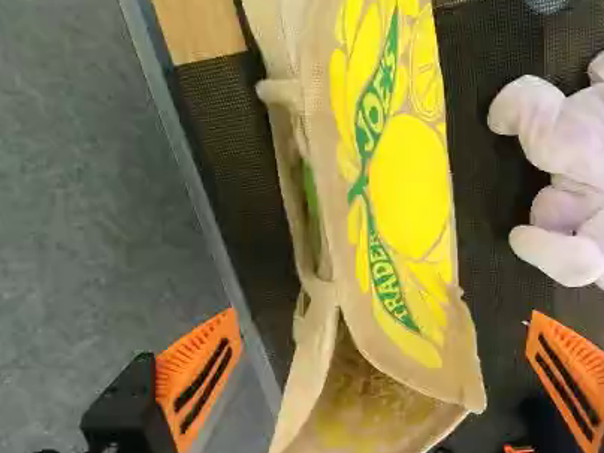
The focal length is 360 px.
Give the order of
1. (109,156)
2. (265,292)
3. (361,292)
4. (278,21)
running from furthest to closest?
1. (265,292)
2. (109,156)
3. (361,292)
4. (278,21)

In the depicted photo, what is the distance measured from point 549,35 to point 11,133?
0.59m

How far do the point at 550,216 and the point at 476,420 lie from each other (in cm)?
44.4

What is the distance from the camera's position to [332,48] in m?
0.25

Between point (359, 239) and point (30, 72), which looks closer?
point (359, 239)

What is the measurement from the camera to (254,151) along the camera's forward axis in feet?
1.84

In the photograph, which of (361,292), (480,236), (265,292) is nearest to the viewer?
(361,292)

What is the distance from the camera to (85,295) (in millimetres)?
376

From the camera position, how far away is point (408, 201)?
1.319 feet

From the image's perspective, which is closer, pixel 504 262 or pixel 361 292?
pixel 361 292

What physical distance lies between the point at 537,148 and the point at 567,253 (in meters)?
0.13

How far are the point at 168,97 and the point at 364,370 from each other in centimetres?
45.5

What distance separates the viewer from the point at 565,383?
12.1cm

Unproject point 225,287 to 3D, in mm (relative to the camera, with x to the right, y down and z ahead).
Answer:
(-116, 96, 598)

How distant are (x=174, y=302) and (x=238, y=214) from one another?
168 mm

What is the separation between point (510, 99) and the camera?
16.13 inches

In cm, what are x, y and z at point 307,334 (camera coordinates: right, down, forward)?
(0.5, 8.7, 29.4)

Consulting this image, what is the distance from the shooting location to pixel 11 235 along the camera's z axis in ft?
1.07

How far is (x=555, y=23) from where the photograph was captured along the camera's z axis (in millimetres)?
420

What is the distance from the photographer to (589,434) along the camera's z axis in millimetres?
104

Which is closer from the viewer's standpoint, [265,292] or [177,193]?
[177,193]

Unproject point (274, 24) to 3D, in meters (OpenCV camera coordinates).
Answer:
(-0.016, -0.130, 0.246)

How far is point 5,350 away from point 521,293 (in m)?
0.62
